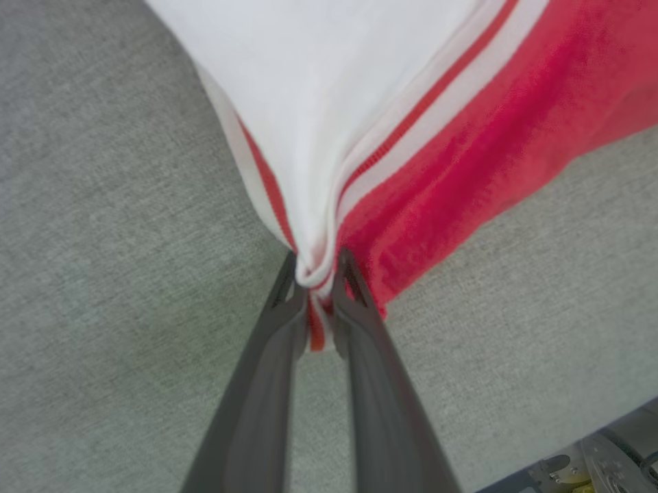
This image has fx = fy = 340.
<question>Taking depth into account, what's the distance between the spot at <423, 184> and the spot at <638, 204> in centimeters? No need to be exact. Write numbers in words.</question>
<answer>Eight centimetres.</answer>
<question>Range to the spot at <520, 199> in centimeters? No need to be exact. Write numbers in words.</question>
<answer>Eleven centimetres.</answer>
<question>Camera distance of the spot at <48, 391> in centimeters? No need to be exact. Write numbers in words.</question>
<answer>Eleven centimetres.</answer>
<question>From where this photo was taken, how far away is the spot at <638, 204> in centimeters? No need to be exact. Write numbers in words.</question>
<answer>Twelve centimetres.</answer>
